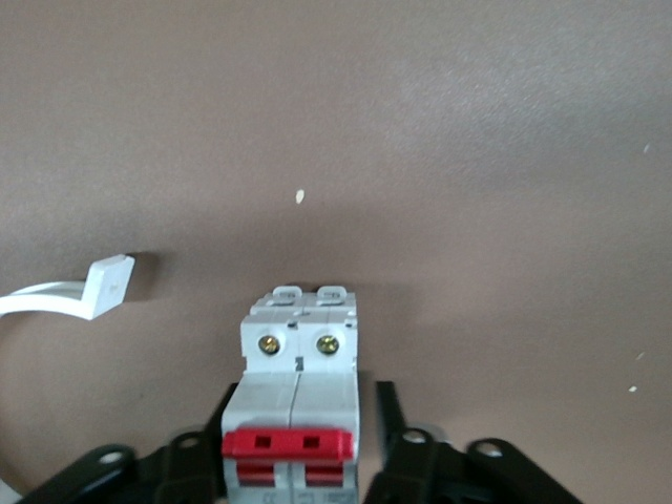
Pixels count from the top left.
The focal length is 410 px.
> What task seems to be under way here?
The gripper seems to be grasping or handling a circuit breaker.
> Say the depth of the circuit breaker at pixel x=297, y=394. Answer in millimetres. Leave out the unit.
112
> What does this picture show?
A white two-pole circuit breaker with a red switch lever sits between black gripper fingers over a brownish-grey surface, with part of a white object at the left.
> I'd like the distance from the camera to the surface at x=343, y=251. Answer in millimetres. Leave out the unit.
160
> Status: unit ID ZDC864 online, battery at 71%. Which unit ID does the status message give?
The unit ID is ZDC864.
